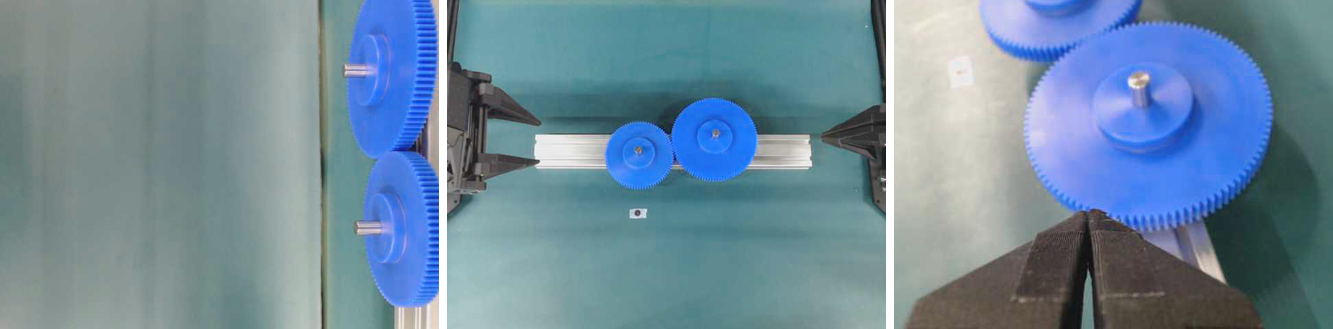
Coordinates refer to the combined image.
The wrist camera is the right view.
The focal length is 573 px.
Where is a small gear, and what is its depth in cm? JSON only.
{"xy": [1059, 22], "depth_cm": 39.7}
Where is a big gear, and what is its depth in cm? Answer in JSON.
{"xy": [1150, 123], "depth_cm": 32.7}
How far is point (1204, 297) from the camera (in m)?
0.087
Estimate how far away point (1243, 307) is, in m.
0.083
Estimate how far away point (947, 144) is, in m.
0.428
